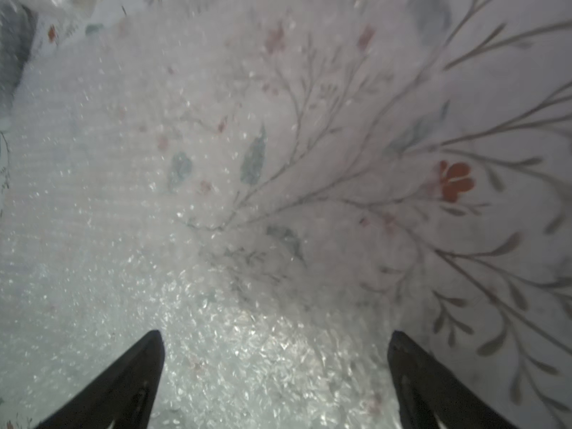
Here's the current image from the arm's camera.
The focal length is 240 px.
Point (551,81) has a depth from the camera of 8.4 cm.
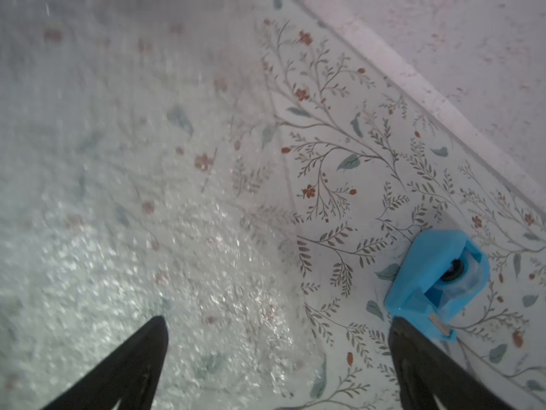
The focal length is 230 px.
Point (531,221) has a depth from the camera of 29.4 cm.
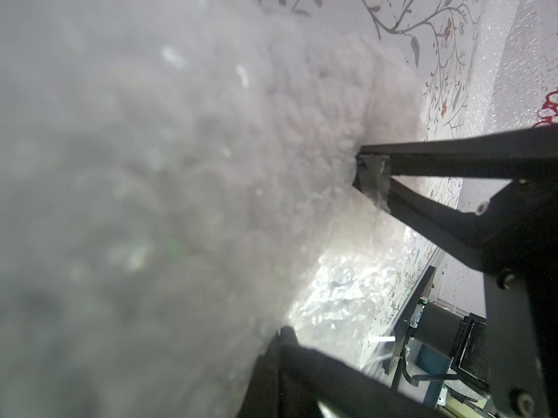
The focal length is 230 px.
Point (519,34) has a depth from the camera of 36.5 cm.
